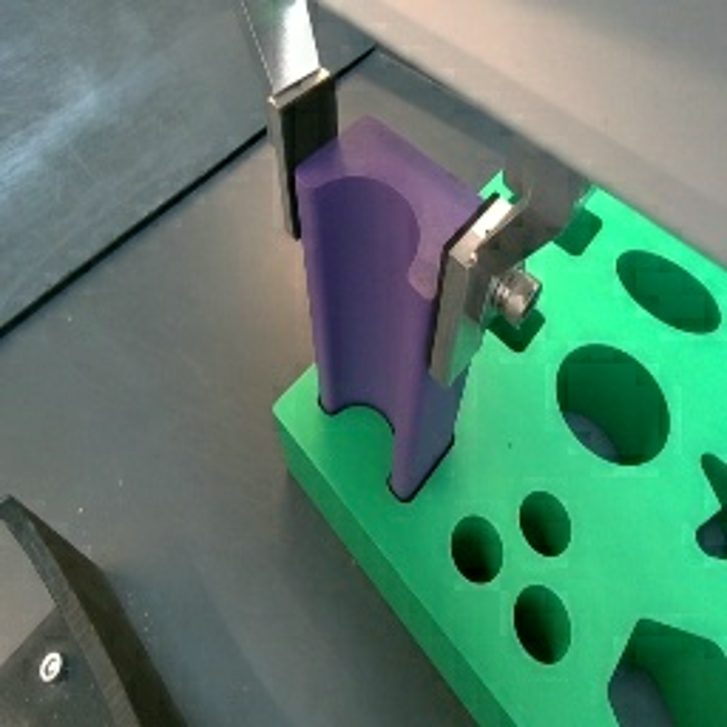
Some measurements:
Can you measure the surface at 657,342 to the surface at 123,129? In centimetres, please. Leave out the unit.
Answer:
39
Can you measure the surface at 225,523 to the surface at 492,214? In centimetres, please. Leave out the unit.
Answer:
20
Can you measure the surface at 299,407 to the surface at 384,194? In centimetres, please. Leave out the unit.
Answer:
11
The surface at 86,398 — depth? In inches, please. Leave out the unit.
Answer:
11
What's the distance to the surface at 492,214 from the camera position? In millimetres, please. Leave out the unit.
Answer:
109
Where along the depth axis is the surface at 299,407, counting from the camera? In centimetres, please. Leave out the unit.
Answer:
22
